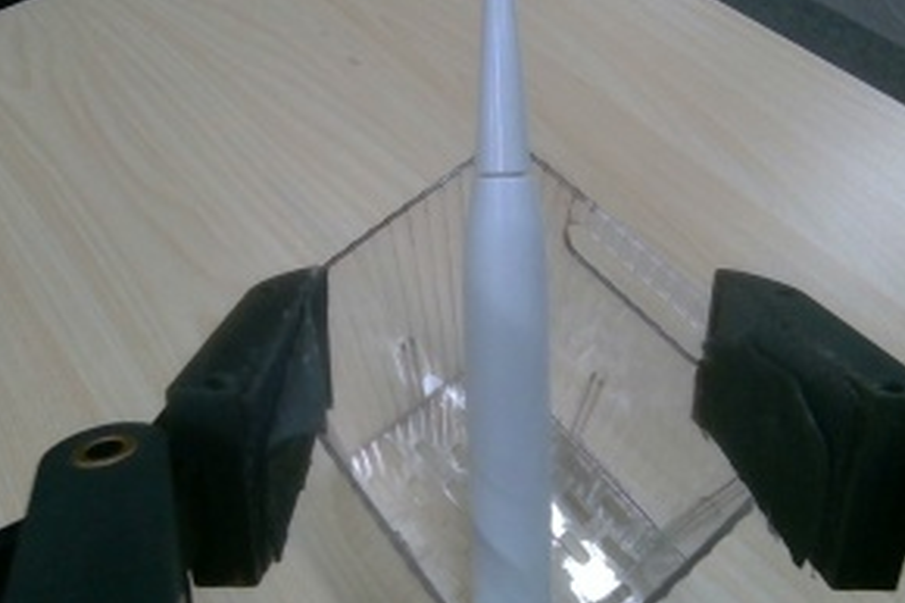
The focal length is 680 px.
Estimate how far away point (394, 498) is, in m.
0.250
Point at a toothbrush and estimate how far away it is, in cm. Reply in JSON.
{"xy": [507, 404], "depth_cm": 17.5}
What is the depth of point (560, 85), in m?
0.373
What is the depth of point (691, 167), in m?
0.338
